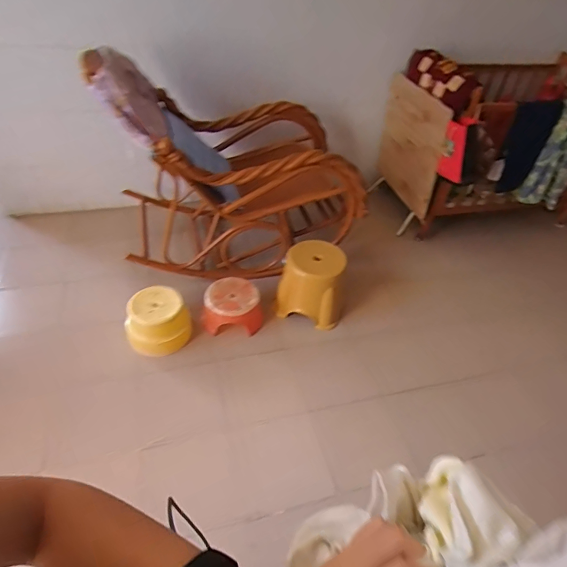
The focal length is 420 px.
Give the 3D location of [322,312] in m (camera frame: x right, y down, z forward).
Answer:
(0.171, 0.126, 1.838)

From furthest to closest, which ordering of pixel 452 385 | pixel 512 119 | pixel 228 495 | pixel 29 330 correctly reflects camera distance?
pixel 512 119 → pixel 29 330 → pixel 452 385 → pixel 228 495

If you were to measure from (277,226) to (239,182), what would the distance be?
0.346 metres

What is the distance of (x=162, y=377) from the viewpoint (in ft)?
5.565

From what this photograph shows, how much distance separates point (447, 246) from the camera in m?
2.395

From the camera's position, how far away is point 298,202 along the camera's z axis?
185.7 cm

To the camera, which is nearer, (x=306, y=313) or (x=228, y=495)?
(x=228, y=495)

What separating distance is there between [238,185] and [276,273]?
0.513 metres

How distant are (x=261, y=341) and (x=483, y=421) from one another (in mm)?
894

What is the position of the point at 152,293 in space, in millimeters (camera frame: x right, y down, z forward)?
(-516, 41, 1641)

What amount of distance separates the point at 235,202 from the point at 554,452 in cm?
149.0

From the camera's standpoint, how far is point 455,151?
1956 millimetres

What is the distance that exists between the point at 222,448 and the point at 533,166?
207.4cm

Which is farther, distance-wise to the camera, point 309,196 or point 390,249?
point 390,249

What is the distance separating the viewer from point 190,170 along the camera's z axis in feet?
5.105

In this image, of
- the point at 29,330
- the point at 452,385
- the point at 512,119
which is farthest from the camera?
the point at 512,119

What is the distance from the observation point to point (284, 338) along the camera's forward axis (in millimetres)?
1804

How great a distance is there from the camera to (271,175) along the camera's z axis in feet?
5.576

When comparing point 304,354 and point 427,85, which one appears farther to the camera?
point 427,85

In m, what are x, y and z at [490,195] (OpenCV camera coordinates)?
(1.159, -0.492, 2.332)

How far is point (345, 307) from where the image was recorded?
1934mm

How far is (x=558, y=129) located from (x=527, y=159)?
0.600 feet

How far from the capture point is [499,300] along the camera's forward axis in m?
2.189
